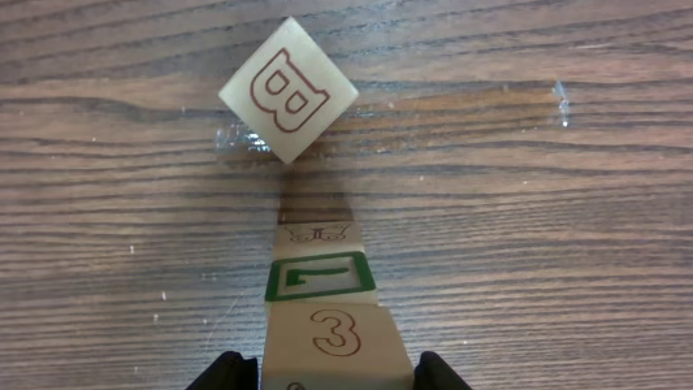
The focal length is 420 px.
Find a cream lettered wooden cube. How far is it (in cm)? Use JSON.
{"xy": [287, 91], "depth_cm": 12.1}
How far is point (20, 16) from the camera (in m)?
0.139
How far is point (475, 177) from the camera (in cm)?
16.3
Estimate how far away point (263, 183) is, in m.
0.160
